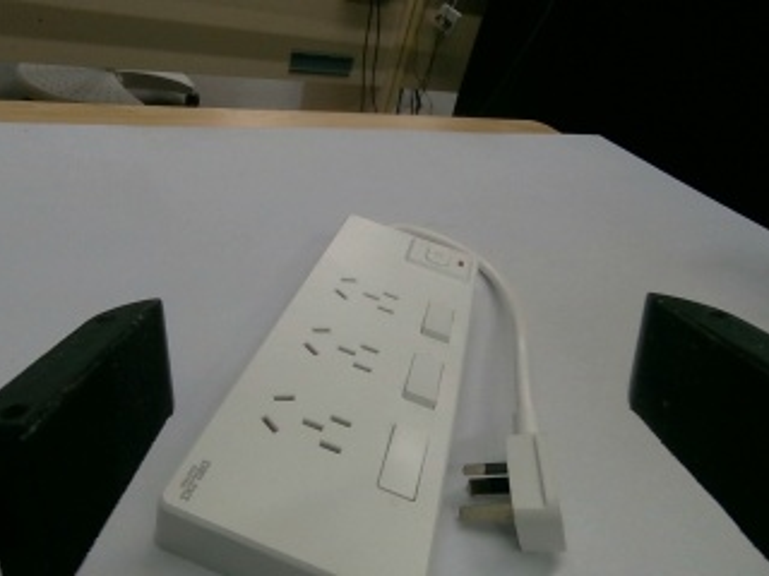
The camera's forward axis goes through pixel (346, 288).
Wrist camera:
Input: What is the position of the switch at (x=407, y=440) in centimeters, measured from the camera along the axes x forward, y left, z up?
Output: (19.6, -2.3, -5.7)
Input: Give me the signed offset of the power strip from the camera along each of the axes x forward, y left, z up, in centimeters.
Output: (17.0, 1.5, -6.8)
